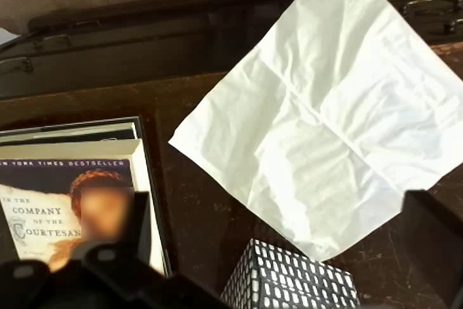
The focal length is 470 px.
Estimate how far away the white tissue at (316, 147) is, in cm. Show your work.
True size ≈ 20.3 cm
Opposite edges: (253, 211), (423, 41)
Size in pixels = √((423 - 253)² + (211 - 41)²) = 240 px
Distance = focal length × true size / size in pixels = 470 × 20.3 / 240 = 39.8 cm
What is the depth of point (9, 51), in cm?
80.7
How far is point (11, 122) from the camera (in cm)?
44.3
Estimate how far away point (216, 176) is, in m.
0.435
